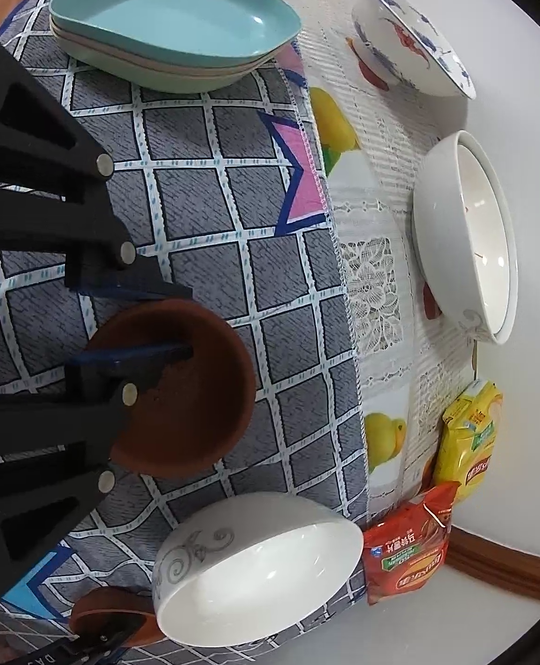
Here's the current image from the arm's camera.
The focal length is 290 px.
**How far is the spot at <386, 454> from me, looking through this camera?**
It's about 0.214 m away.

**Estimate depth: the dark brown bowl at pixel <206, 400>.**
I'd estimate 0.119 m.

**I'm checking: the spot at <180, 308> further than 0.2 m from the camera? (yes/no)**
no

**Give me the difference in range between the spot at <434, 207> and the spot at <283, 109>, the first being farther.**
0.025 m farther.

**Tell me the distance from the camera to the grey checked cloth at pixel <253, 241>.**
Approximately 0.141 m.

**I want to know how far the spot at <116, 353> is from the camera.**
0.073 m from the camera.

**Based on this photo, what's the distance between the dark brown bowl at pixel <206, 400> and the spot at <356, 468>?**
It comes to 0.146 m.

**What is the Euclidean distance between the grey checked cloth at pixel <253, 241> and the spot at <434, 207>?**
They're about 0.136 m apart.

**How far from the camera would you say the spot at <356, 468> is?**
About 0.199 m.

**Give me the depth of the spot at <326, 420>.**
Estimated at 0.178 m.

